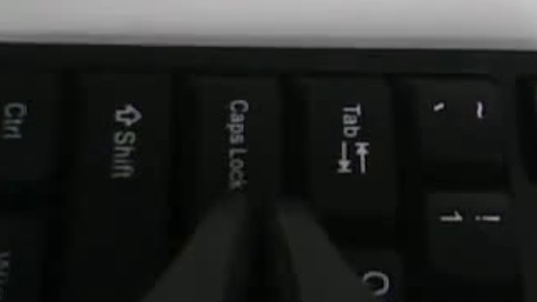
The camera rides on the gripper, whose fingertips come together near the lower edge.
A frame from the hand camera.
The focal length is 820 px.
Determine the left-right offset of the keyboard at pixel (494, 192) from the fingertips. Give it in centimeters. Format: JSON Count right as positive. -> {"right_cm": 3.9}
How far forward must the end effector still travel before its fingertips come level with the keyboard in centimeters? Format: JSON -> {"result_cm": 1.8}
